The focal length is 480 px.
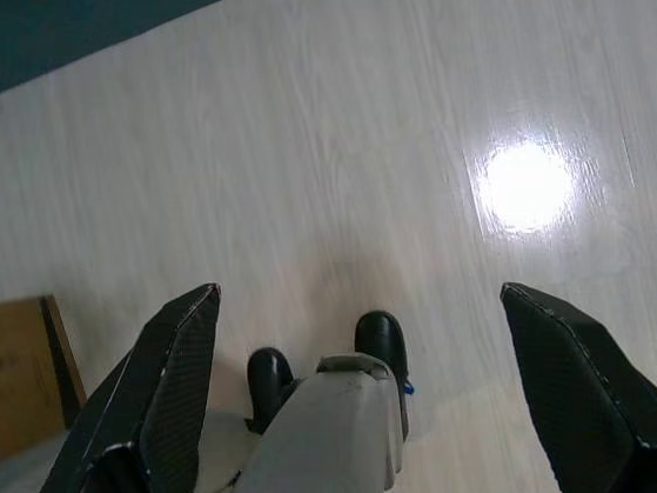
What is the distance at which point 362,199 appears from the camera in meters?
0.66

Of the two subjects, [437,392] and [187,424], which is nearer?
[187,424]

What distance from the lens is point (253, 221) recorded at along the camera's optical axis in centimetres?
69.7

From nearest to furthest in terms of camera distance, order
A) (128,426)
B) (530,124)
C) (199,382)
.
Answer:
(128,426)
(199,382)
(530,124)

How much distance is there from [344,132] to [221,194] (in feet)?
0.66

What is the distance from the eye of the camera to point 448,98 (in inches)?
25.11

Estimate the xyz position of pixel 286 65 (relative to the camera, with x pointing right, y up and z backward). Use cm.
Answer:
(-6.0, 25.5, -67.4)

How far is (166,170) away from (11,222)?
0.30 meters

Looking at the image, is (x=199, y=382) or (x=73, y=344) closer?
(x=199, y=382)

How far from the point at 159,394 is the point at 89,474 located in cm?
1.4

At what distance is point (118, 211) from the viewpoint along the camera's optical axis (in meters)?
0.74

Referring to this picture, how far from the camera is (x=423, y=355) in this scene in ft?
2.12

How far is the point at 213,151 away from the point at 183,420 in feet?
2.15

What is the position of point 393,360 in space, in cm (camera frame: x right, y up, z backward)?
(8.5, -15.1, -64.3)

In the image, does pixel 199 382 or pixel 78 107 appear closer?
pixel 199 382

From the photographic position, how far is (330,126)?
66.7cm

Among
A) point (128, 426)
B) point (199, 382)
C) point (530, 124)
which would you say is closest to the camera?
point (128, 426)

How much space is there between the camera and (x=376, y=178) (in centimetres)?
65.7

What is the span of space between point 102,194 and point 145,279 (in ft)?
0.49

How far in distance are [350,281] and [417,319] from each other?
0.10 meters

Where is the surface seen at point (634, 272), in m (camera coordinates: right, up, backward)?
(0.379, -0.032, -0.608)

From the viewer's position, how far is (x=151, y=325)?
8.9 centimetres

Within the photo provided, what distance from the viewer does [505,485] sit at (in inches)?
24.71
